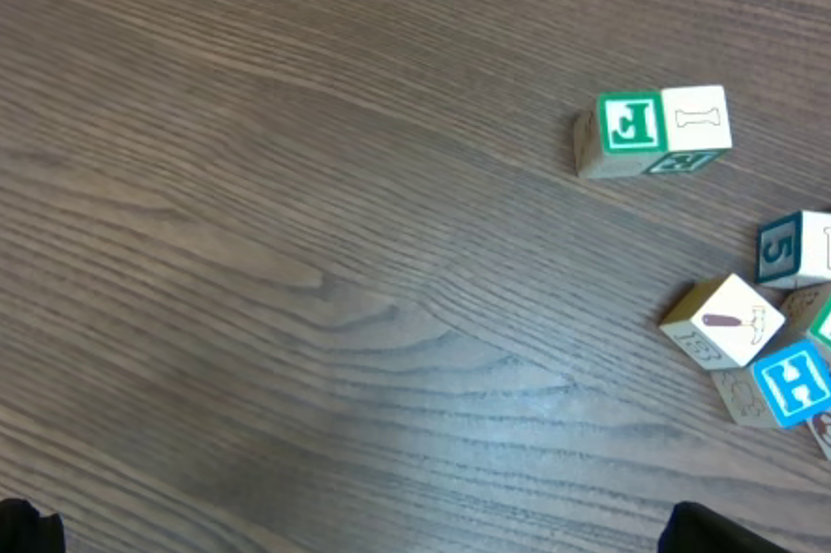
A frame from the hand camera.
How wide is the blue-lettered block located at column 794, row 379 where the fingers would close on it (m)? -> 0.030 metres
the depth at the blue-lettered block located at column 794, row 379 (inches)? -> 10.3 inches
